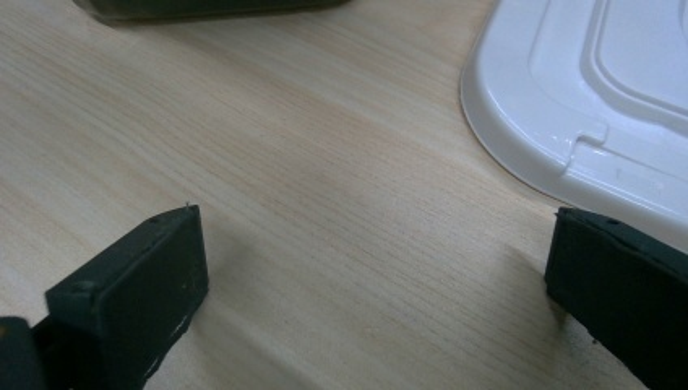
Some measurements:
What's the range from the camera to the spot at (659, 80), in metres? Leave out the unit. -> 0.114
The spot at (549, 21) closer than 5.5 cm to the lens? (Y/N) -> N
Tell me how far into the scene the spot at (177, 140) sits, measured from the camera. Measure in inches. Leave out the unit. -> 4.7
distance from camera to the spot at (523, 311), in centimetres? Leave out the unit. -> 9.4
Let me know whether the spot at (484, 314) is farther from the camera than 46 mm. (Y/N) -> Y
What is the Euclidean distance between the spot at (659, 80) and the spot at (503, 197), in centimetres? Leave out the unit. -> 6.5
